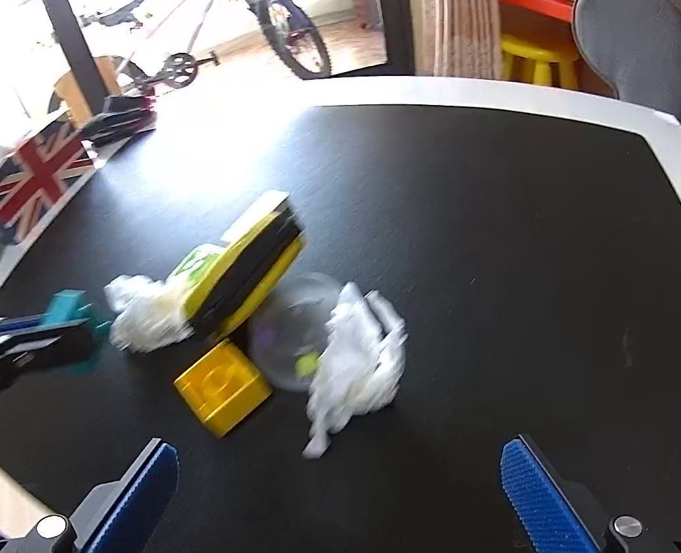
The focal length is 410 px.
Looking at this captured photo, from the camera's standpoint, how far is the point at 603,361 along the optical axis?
0.578 ft

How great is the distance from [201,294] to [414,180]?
18.8 cm

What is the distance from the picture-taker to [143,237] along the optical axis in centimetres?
32.0

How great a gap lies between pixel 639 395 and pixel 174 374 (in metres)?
0.254

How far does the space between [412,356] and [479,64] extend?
1.298 metres

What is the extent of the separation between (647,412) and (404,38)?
1536mm

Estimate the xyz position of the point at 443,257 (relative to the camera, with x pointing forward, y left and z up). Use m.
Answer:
(0.243, -0.062, 0.012)

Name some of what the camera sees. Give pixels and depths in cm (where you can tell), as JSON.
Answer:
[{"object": "block", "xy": [70, 316], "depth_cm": 16.0}, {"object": "clear plastic cup", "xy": [291, 332]}]

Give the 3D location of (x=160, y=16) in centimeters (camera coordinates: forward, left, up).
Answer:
(126.5, 69.3, 106.3)

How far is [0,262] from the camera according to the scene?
374mm

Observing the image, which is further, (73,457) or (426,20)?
(426,20)

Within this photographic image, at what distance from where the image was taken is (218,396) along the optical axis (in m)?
0.177

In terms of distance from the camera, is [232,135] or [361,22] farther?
[361,22]

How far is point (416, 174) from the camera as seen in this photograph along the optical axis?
0.307 meters

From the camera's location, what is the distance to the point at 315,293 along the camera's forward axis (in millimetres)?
221

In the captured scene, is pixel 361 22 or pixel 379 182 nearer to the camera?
pixel 379 182

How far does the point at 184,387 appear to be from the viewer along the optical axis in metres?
0.181

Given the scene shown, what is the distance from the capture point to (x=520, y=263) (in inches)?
9.07
